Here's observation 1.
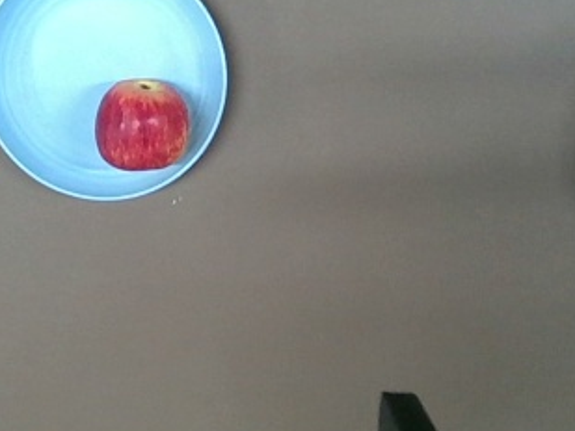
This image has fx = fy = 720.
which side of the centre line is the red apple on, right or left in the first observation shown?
left
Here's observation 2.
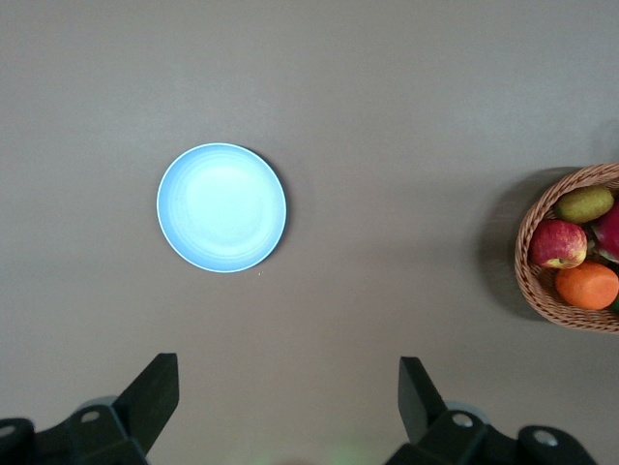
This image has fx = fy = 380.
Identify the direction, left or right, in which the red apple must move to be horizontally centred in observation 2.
left
